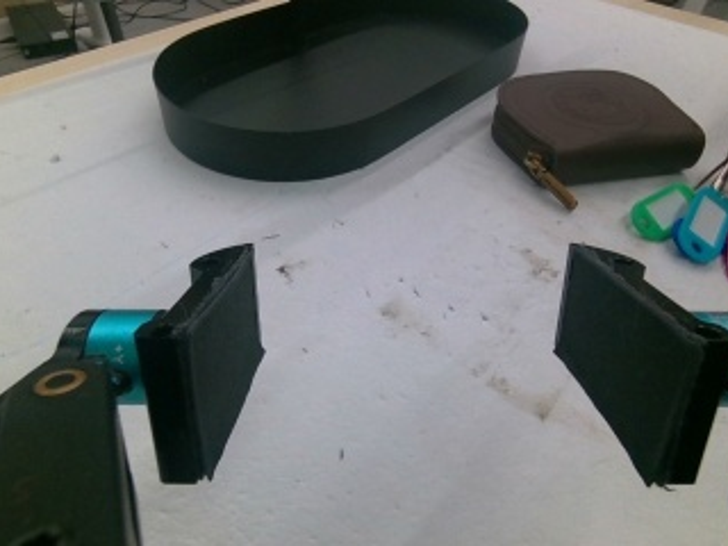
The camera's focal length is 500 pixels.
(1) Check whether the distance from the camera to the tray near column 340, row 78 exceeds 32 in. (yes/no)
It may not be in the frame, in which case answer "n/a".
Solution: no
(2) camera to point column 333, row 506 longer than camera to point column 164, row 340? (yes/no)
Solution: yes
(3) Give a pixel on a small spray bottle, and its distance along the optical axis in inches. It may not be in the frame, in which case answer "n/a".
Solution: n/a
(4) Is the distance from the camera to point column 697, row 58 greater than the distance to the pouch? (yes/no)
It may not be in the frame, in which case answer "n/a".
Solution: yes
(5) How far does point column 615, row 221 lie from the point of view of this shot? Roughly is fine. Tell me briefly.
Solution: Depth: 10 in.
